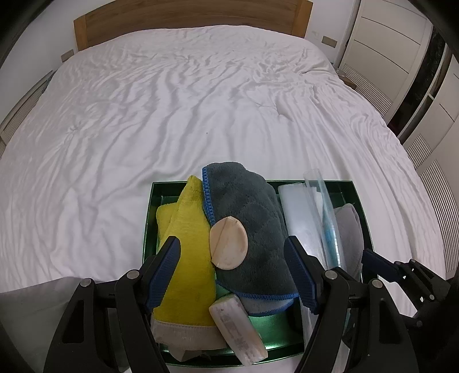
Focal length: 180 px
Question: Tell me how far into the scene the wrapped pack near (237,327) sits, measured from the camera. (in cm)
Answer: 11.4cm

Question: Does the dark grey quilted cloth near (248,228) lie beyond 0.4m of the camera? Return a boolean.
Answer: False

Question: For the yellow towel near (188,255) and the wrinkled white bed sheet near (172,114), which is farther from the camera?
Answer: The wrinkled white bed sheet

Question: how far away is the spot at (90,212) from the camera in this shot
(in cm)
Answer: 18.7cm

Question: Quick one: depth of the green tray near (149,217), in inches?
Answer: 7.2in

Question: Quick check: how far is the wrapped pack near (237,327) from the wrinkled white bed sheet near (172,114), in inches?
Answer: 13.3in

